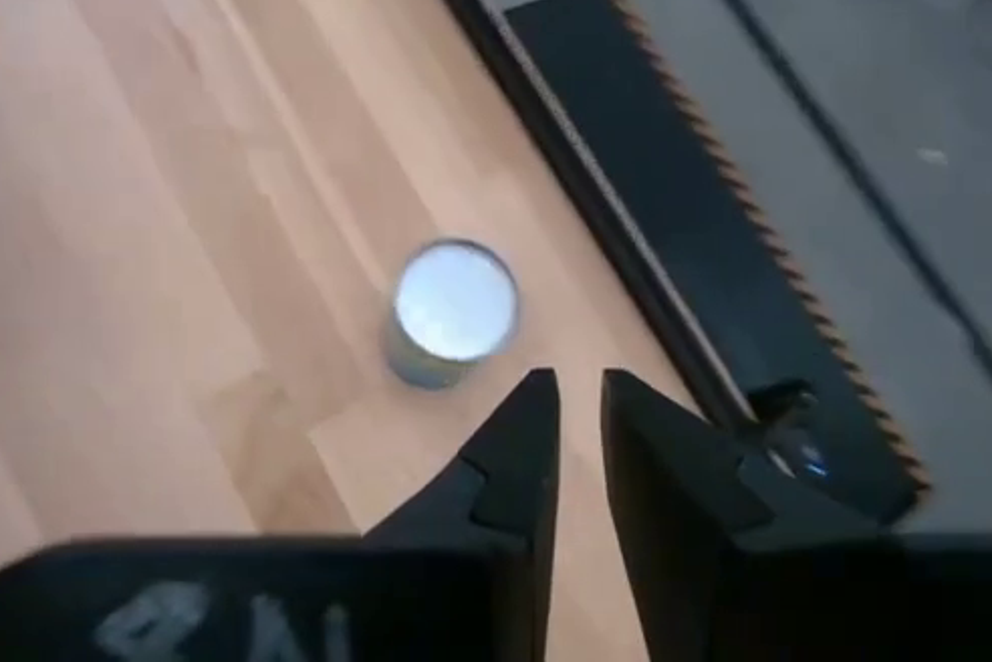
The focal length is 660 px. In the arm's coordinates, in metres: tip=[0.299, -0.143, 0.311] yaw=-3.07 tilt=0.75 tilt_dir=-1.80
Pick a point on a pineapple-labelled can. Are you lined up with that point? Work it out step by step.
Pineapple-labelled can: at (452, 321)
Going straight down, the gripper lands at: (403, 501)
Offset right in the image ≈ 0.012 m
Offset up in the image ≈ 0.087 m
Image right, in the arm's axes = (cos(yaw), sin(yaw)) = (cos(-3.07), sin(-3.07)) = (-0.997, -0.072)
Image up, in the arm's axes = (-sin(yaw), cos(yaw)) = (0.072, -0.997)
Move = offset right × image right + offset up × image up = 0.012 × (-0.997, -0.072) + 0.087 × (0.072, -0.997) = (-0.006, -0.088) m
New position = tip + move = (0.299, -0.143) + (-0.006, -0.088) = (0.293, -0.231) m
Distance to move = √((-0.006)² + (-0.088)²) = 0.088 m
Lined up (within 0.02 m)? 0.088 ≥ 0.02, so no
